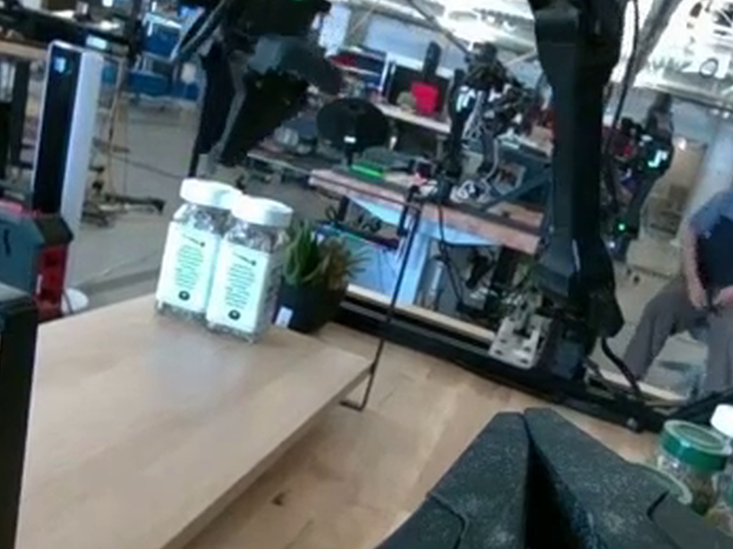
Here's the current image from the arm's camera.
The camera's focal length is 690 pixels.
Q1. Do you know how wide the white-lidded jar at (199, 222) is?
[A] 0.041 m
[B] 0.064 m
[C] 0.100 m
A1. [A] 0.041 m

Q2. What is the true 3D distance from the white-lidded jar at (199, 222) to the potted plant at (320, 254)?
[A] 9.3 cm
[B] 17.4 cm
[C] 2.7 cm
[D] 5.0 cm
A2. [B] 17.4 cm

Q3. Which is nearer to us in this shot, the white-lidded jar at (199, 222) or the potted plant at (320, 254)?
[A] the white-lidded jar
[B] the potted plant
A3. [A] the white-lidded jar

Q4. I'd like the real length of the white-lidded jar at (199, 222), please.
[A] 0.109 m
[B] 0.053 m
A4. [A] 0.109 m

